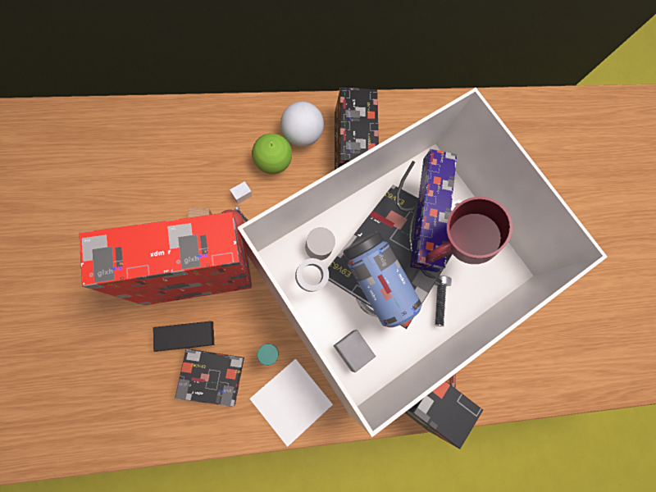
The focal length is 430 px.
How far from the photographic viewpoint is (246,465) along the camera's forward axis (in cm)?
123.9

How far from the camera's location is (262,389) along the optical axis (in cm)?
65.5

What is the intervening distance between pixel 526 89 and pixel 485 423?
0.625 metres

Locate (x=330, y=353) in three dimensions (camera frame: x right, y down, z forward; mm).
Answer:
(3, 171, 679)

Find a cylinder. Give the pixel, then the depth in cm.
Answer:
(320, 243), 67.4 cm

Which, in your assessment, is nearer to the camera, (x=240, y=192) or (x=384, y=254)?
(x=384, y=254)

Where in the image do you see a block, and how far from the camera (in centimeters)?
[241,193], 70.3 centimeters

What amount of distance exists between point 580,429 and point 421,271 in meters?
1.117

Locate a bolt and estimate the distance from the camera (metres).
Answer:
(441, 299), 0.698 metres

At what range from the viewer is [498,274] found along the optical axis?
2.427 ft

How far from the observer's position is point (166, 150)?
28.81 inches

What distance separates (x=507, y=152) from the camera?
636 mm

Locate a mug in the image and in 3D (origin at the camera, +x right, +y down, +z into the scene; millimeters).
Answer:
(475, 231), at (212, -21, 616)

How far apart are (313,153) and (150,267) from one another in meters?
0.384

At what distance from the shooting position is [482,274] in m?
0.737

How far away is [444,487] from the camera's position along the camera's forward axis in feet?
4.202

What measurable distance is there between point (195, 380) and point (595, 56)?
1140 millimetres

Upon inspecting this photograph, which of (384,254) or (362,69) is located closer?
(384,254)

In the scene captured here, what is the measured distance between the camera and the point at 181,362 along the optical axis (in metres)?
0.656

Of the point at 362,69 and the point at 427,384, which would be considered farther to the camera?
the point at 362,69

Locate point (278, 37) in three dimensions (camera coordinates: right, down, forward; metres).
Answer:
(-0.101, -0.424, 0.869)
